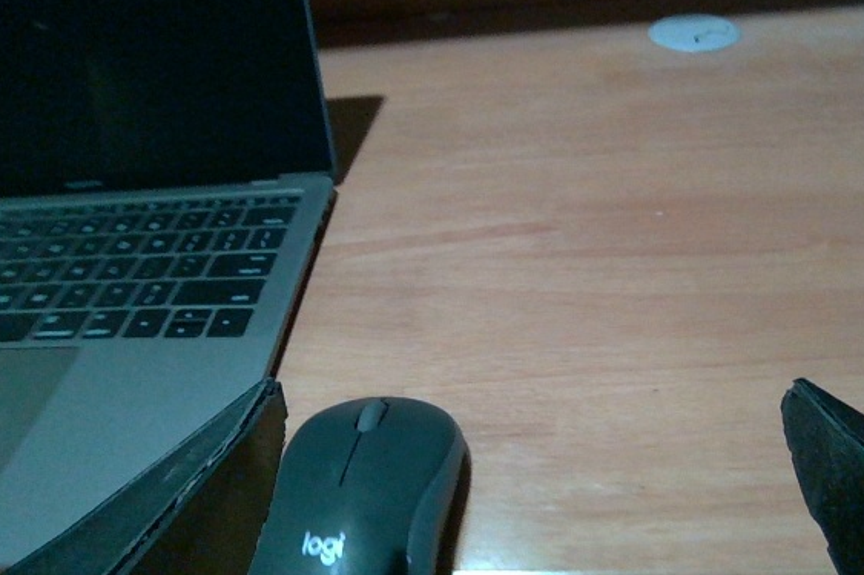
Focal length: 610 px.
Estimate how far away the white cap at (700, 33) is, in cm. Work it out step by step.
True size ≈ 7.1 cm
Edge pixels: (648, 33), (740, 33)
Apparent size = 740 − 648 = 92 px
Distance from the camera = focal length × true size ÷ apparent size = 610 × 7.1 ÷ 92 = 47.1 cm
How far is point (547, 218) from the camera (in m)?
0.32
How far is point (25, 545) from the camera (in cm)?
20.0
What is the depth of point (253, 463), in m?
0.09
